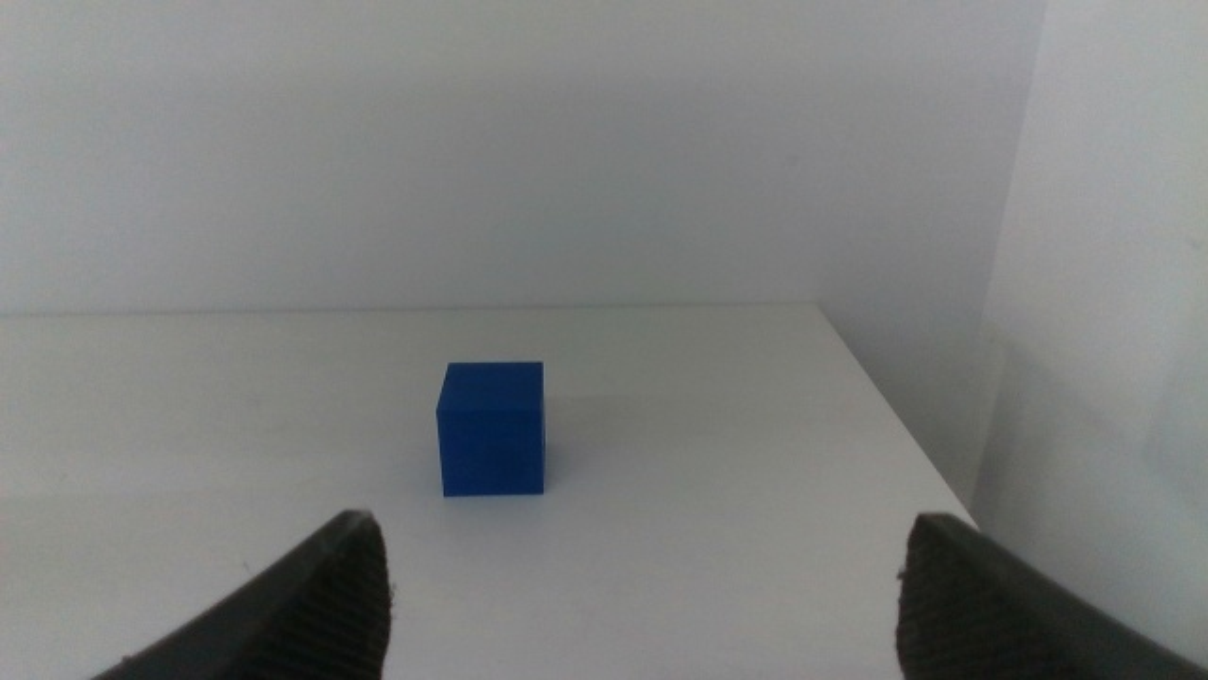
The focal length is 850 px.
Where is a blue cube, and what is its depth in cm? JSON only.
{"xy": [493, 393], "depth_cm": 41.7}
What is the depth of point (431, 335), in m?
0.611
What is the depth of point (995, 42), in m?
0.597
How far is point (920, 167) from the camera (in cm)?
62.9
